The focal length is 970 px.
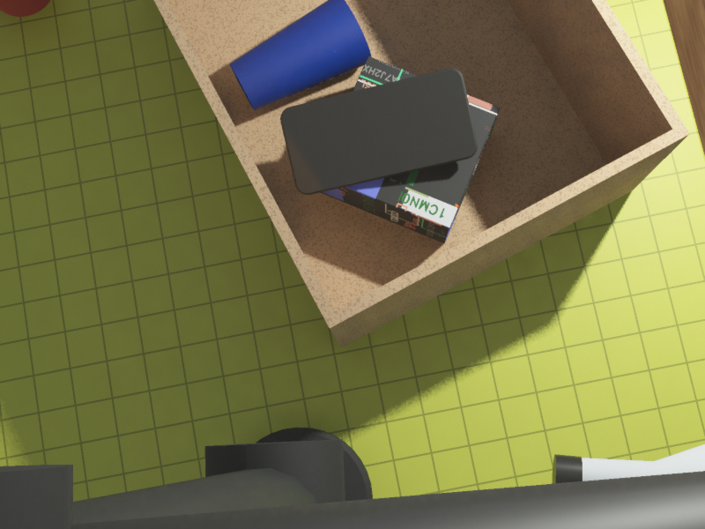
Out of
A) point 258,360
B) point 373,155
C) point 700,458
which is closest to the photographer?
point 700,458

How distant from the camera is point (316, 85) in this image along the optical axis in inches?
35.55

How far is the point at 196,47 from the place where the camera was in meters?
0.914

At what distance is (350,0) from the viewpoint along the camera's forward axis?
916mm

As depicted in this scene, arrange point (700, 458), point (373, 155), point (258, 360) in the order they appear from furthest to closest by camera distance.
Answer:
point (258, 360)
point (373, 155)
point (700, 458)

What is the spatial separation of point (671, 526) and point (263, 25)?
28.96 inches

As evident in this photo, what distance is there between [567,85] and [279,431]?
400 millimetres

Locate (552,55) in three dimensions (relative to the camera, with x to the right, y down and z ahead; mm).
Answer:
(179, -188, 870)

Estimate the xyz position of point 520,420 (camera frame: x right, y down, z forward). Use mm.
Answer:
(147, 136, 847)

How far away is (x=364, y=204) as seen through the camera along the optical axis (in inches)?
33.72

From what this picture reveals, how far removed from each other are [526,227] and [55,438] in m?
0.454

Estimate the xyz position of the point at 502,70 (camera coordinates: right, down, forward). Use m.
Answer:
(0.139, -0.179, 0.899)

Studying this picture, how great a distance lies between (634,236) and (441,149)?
0.206 metres

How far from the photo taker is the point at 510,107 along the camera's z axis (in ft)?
2.928

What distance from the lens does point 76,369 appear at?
870 millimetres

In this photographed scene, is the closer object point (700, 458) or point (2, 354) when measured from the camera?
point (700, 458)

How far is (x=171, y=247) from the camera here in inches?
34.87

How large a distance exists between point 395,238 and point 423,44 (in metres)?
0.187

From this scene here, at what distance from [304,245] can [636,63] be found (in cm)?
32.8

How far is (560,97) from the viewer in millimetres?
892

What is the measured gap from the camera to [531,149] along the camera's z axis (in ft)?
2.903

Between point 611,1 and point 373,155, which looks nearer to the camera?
point 373,155

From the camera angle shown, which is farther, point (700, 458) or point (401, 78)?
point (401, 78)
